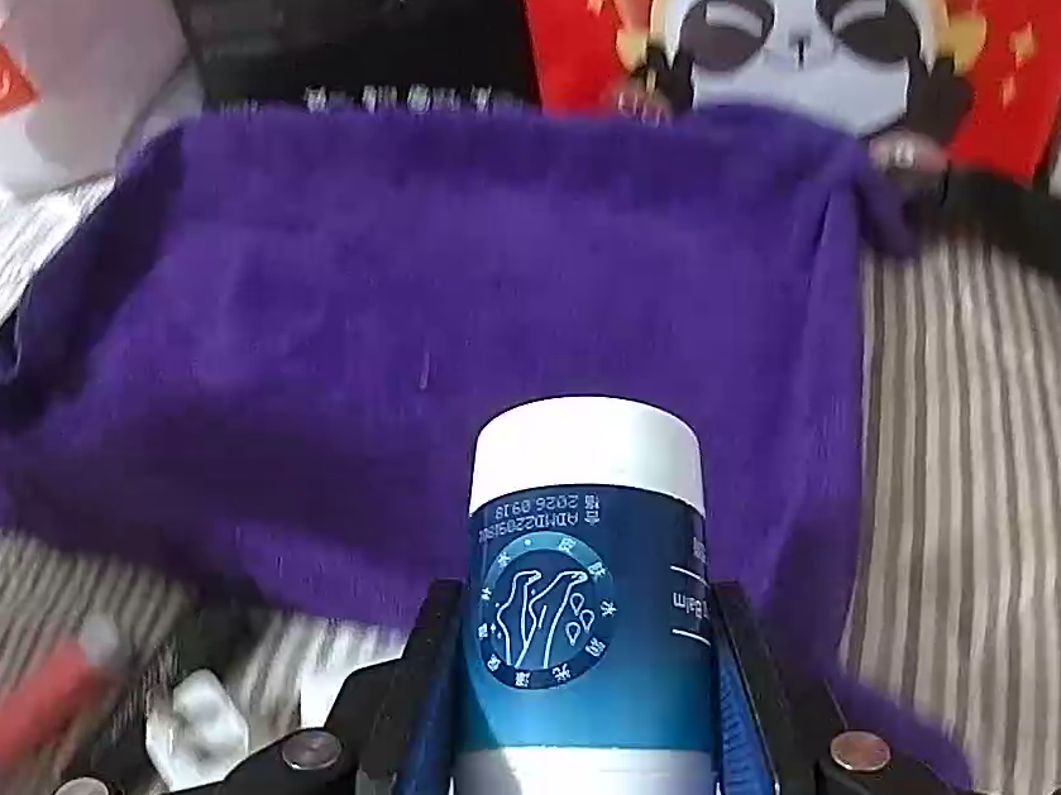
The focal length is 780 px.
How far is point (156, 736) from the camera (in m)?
0.163
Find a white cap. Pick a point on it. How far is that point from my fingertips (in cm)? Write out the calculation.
Where the fingertips would meet: pixel (591, 616), depth ~ 12.9 cm
White cap: pixel (565, 439), depth ~ 10.6 cm
Forward = object depth - fingertip depth = 10.6 - 12.9 = -2.3 cm
Right of the fingertips ~ -0.4 cm
Down from the fingertips ~ -3.2 cm
Straight-line distance = sqrt(forward**2 + right**2 + down**2) = sqrt((-2.3)**2 + (-0.4)**2 + (-3.2)**2) = 4.0 cm
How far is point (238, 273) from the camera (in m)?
0.311
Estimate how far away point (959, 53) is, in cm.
25.3
